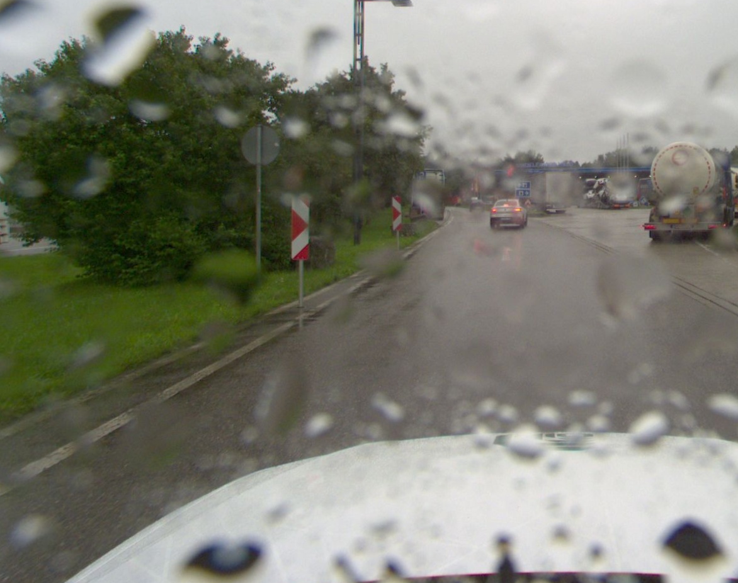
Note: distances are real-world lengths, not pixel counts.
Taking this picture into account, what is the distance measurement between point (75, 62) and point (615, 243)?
14619 mm

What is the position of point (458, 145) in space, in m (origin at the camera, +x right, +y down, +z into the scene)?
(5.71, -9.01, 37.88)

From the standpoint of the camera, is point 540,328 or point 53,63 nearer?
point 540,328

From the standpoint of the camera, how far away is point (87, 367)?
646cm

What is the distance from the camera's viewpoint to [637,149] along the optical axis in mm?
17998

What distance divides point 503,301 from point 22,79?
10225mm

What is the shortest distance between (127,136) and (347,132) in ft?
67.9

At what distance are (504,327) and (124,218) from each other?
345 inches

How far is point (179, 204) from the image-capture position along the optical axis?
1322cm

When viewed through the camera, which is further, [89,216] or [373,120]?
[373,120]

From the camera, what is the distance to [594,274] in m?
11.4

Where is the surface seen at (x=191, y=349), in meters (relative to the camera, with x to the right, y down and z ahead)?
(-1.77, 0.56, 7.50)

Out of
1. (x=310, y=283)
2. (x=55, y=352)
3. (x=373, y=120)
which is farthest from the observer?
(x=373, y=120)

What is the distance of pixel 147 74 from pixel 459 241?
918 cm

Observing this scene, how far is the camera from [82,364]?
6.56 m

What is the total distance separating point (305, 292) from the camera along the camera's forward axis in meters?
11.4

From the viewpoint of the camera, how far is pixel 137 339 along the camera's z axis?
727 centimetres

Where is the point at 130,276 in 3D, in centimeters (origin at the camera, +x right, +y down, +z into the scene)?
(-419, -38, 1310)

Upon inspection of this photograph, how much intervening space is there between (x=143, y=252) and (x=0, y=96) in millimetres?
4038

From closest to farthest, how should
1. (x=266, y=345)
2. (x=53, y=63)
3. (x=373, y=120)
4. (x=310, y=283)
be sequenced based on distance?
(x=266, y=345), (x=310, y=283), (x=53, y=63), (x=373, y=120)

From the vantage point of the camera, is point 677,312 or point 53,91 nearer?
point 677,312

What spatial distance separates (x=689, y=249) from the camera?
15.3 m

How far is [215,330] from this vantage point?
27.0 feet
